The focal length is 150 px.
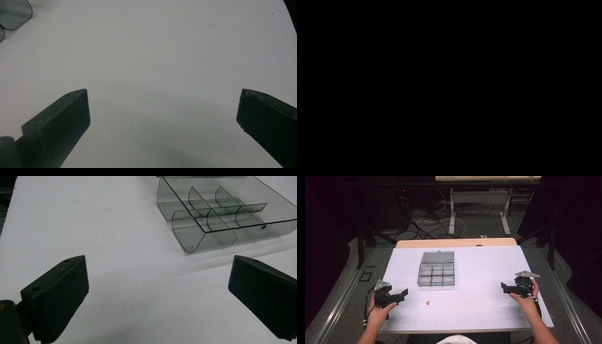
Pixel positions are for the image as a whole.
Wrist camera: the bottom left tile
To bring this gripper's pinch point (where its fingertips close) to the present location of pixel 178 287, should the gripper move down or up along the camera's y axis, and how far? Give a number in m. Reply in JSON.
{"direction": "down", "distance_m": 0.024}

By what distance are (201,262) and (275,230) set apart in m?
0.115

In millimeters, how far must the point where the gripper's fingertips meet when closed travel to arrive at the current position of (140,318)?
57

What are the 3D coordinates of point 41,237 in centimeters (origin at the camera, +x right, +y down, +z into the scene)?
(-12.5, -2.5, 17.6)

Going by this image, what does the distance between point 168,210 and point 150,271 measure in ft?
0.316

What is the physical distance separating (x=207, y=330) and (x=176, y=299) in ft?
0.131

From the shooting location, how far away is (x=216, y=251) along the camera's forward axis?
205 mm

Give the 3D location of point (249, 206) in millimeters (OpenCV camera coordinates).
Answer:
(164, -87, 244)

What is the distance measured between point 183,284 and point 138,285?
5.0 centimetres

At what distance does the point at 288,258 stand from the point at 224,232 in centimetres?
13.8

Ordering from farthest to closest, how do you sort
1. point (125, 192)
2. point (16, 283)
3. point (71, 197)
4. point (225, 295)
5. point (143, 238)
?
point (125, 192) → point (71, 197) → point (143, 238) → point (225, 295) → point (16, 283)

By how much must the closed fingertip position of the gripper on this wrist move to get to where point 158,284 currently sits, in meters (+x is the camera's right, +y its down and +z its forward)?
(0.001, 0.020, 0.051)

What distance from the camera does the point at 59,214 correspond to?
202 mm

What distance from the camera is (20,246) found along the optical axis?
164 millimetres

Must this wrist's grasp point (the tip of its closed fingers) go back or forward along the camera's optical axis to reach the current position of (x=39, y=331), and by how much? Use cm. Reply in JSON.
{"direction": "back", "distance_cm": 5.6}

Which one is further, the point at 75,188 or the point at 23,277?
the point at 75,188

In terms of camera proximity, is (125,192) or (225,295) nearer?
(225,295)

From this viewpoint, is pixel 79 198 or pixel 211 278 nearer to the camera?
pixel 211 278

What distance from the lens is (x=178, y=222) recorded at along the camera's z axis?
0.648 feet

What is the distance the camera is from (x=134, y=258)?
0.585 feet

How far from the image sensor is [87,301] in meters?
0.142

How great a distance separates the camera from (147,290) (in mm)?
157

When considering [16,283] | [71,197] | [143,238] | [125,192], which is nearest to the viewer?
[16,283]

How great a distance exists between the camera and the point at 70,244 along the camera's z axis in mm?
177

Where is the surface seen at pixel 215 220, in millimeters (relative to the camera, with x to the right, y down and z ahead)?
(108, -62, 239)

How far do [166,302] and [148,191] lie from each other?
202 millimetres

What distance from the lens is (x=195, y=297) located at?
0.526 ft
